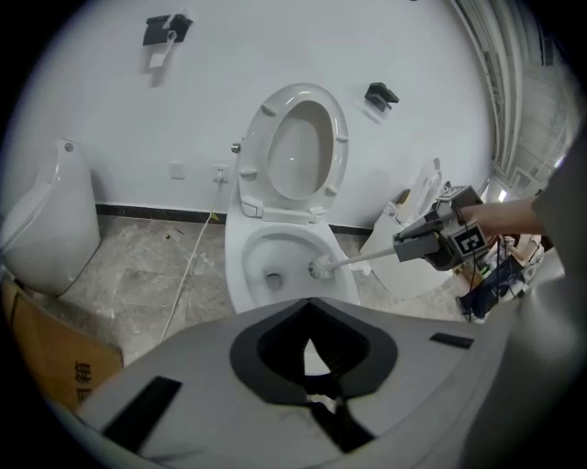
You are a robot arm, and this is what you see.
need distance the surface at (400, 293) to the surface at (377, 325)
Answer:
My estimate is 1118mm.
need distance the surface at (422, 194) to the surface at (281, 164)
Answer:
My estimate is 899mm.
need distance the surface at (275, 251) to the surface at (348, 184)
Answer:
My estimate is 728mm.
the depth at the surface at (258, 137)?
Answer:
Around 328mm.
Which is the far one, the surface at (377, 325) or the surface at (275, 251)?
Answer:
The surface at (275, 251) is further away.
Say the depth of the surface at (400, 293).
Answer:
Approximately 837mm.
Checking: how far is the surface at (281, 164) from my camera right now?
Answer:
The camera is 434mm from the surface at (281, 164).
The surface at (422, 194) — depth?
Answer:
Roughly 719mm from the viewpoint.
